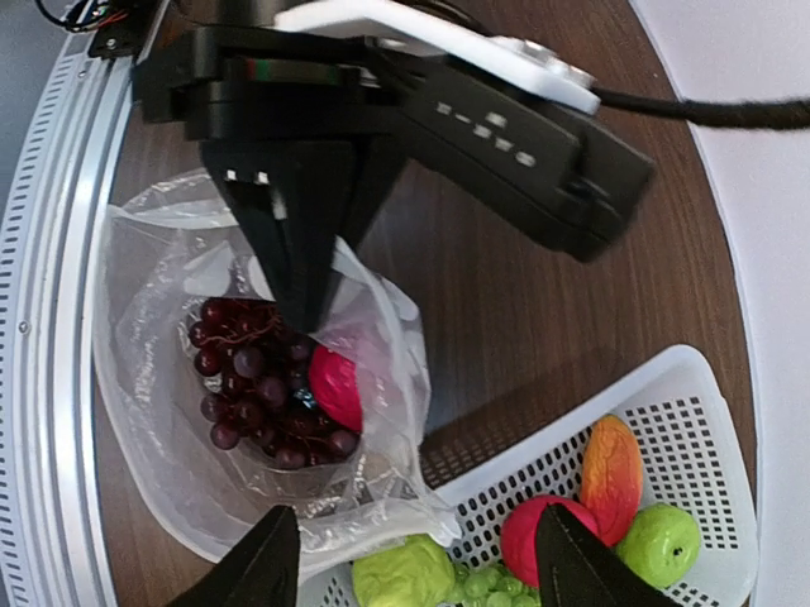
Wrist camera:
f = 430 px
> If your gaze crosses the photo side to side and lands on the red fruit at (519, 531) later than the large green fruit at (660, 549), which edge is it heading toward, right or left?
left
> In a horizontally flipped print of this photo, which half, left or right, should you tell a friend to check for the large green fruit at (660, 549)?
left
